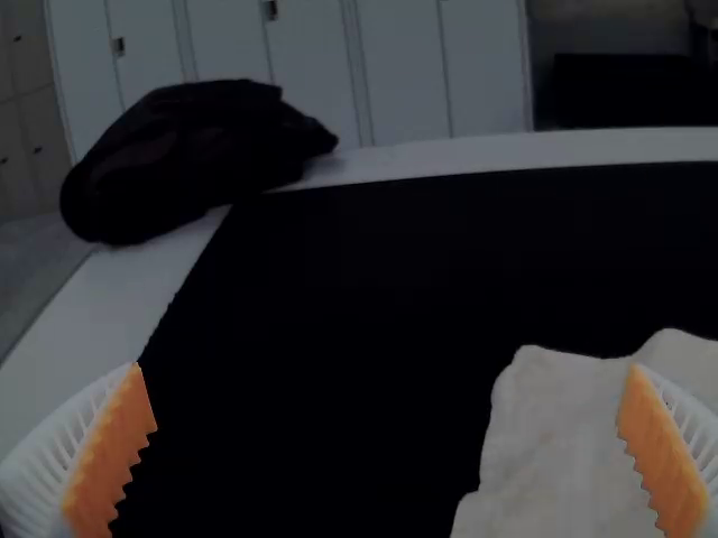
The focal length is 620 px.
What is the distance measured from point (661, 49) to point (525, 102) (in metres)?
1.288

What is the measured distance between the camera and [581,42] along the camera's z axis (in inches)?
146.86

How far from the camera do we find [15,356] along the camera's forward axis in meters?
0.570

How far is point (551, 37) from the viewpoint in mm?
3721

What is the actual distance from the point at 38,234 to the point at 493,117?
9.907 ft

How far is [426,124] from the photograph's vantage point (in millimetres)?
3582

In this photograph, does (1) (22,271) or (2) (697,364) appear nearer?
(2) (697,364)

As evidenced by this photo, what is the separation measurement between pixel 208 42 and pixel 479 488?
3519 mm

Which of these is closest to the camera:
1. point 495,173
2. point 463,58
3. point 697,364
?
point 697,364

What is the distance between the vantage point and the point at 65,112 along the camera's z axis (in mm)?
3460

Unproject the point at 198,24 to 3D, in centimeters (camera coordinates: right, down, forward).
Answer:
(-115.5, -153.0, 323.4)

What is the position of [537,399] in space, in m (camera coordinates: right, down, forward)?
(0.101, 0.083, 0.412)

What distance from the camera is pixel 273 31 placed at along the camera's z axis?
3280 mm

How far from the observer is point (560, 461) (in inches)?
13.87

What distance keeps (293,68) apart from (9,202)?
2.411 m

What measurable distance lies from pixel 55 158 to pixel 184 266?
365.6 cm

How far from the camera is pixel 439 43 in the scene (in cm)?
332.2

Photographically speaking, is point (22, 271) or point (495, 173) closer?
point (495, 173)

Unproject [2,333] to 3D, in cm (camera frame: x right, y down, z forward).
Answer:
(-177.6, 24.4, 227.4)

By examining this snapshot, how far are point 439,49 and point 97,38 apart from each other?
2.167 metres

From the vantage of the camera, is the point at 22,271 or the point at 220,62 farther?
the point at 220,62

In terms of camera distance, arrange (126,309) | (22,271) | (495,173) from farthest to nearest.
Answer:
(22,271) → (495,173) → (126,309)

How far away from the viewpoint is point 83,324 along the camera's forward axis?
2.048ft
